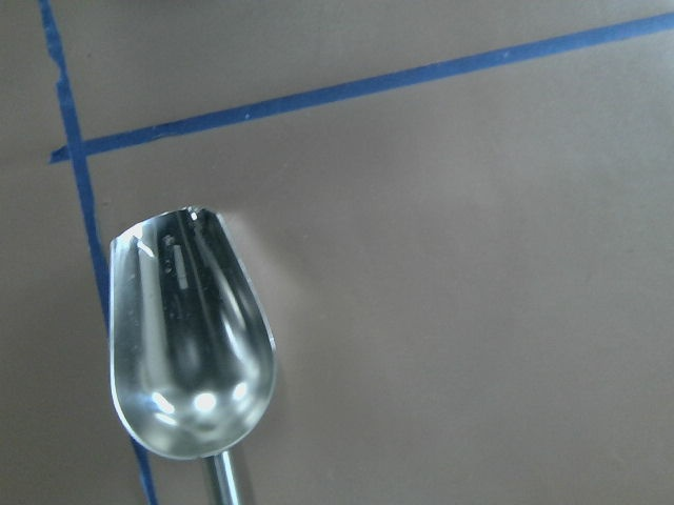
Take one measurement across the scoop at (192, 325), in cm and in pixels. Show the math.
True size ≈ 15.8 cm
Edge pixels: (192, 207), (192, 458)
Size in the image = 458 − 207 = 251 px
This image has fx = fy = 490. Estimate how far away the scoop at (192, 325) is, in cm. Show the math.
Depth = focal length × true size ÷ size in the image = 490 × 15.8 ÷ 251 = 30.8 cm
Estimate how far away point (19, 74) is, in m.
0.318
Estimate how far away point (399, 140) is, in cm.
31.5
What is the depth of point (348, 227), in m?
0.319
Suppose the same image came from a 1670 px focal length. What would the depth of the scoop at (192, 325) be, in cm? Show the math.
Depth = focal length × true size ÷ size in the image = 1670 × 15.8 ÷ 251 = 105.1 cm
